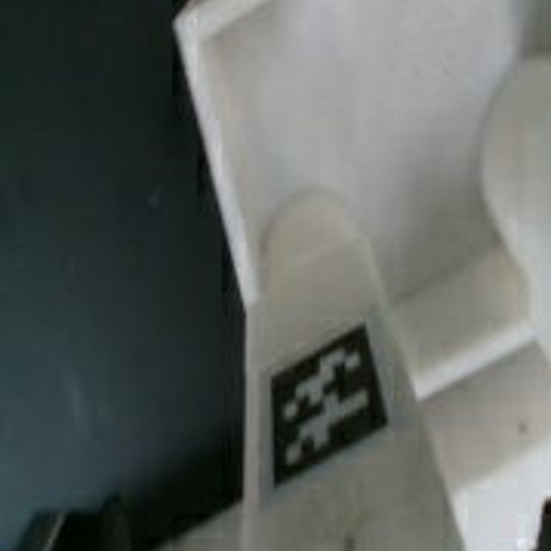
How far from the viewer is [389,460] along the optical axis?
0.247 ft

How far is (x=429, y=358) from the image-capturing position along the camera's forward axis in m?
0.133

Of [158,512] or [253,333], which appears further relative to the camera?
[158,512]

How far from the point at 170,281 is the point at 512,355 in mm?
109

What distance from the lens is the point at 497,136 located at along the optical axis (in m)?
0.135

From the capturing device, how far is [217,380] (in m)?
0.157

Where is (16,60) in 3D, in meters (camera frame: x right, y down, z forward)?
(-0.069, -0.032, 0.134)

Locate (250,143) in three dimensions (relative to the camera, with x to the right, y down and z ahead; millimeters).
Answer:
(-7, -21, 139)

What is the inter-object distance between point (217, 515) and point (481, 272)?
0.098m

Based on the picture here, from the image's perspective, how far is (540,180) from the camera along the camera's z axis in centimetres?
11.5

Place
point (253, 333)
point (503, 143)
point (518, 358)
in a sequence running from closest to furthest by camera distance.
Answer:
point (253, 333) → point (503, 143) → point (518, 358)

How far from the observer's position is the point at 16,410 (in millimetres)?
158

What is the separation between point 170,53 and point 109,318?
0.164 feet

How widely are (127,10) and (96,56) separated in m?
0.011

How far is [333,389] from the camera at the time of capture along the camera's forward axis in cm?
9.0

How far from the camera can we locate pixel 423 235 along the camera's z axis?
147mm

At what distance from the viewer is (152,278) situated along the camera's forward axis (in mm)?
149

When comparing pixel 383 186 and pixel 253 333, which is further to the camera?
pixel 383 186

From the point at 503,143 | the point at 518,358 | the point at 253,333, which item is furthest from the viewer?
the point at 518,358

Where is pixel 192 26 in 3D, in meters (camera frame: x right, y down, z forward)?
(-0.018, -0.031, 0.108)

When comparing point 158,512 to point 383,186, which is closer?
point 383,186

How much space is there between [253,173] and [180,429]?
0.055m

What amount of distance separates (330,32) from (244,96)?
0.026m
